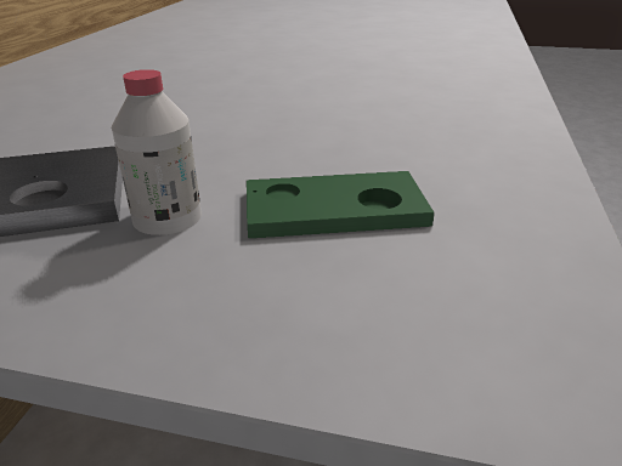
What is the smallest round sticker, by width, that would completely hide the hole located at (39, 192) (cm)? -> 5.1
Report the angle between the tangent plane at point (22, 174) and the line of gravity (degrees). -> 90
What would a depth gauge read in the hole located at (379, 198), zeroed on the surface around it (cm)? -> 1.4
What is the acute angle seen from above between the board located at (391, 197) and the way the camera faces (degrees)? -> 84
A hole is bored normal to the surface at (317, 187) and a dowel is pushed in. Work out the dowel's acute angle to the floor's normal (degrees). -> 0
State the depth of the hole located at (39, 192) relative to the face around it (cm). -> 1.1
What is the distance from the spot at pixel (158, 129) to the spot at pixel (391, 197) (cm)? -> 22.7
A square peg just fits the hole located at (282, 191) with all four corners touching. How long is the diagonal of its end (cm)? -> 3.3
